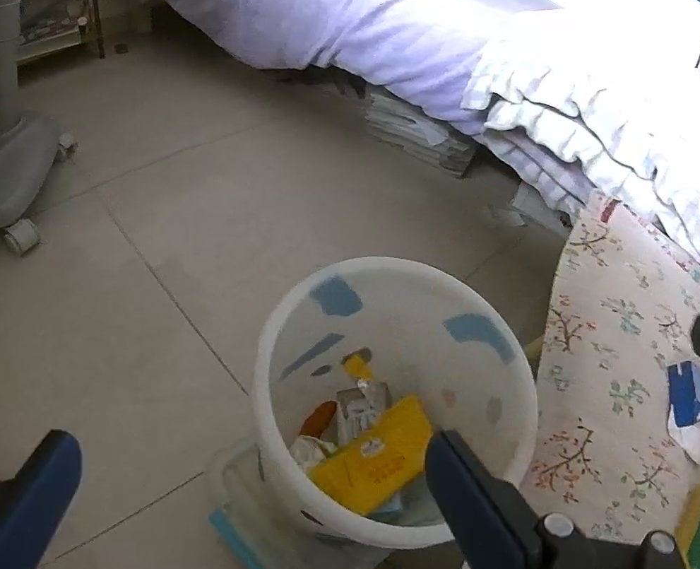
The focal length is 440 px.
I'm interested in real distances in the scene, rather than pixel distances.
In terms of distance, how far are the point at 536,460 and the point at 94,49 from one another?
161.5 cm

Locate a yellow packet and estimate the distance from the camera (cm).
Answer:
(372, 463), 32.5 cm

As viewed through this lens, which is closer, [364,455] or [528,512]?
[528,512]

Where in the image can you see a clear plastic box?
(263, 537)

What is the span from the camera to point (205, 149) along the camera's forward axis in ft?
2.828

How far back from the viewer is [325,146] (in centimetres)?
94.7

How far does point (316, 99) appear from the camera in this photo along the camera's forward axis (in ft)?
3.575

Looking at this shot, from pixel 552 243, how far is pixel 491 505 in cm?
95.5

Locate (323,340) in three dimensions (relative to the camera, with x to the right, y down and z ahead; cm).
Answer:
(-2.1, 4.4, 34.5)

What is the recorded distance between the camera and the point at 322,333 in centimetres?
33.3

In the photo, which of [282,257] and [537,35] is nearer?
[537,35]

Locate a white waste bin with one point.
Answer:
[496,438]

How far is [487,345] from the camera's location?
0.303 meters

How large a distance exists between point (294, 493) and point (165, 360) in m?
0.412

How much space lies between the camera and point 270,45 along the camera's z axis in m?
0.856

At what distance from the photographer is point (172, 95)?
100.8 cm

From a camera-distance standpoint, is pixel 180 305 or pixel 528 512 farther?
pixel 180 305

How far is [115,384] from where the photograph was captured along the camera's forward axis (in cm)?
50.1

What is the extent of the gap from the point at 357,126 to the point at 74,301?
2.504 feet

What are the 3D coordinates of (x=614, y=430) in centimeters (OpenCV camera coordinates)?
(18.9, 9.3, 24.9)
